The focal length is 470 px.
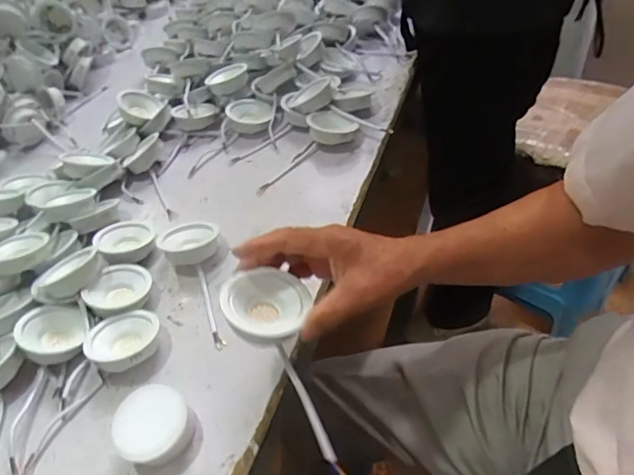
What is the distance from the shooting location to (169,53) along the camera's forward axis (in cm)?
86.9

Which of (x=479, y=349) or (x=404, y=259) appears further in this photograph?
(x=479, y=349)

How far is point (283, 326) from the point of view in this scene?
1.143ft

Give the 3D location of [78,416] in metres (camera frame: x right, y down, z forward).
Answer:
(-0.223, 0.167, 0.428)

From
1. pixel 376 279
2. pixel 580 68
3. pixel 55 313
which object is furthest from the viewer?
pixel 580 68

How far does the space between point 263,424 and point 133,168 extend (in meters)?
0.434

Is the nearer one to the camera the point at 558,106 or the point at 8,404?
the point at 8,404

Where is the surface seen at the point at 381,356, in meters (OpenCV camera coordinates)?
(0.078, 0.144, 0.576)

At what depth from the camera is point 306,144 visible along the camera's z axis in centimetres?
66.7

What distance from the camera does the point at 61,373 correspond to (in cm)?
46.5

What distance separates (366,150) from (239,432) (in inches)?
15.56

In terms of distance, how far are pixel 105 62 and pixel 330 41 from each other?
546mm

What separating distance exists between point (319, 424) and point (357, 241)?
143 millimetres

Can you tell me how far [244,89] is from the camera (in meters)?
0.739

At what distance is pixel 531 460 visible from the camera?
43.7 cm

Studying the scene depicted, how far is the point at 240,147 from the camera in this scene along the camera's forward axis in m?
0.695

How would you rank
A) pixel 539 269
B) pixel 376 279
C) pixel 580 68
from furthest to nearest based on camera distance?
pixel 580 68
pixel 539 269
pixel 376 279

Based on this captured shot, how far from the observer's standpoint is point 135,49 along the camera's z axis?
1040 millimetres

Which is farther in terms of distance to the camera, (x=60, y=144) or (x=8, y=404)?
(x=60, y=144)

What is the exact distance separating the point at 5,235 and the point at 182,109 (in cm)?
31.0

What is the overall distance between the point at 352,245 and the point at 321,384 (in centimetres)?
27.4

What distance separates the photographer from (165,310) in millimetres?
505

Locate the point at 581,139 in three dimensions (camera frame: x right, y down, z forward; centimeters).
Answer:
(22.2, -8.3, 40.9)
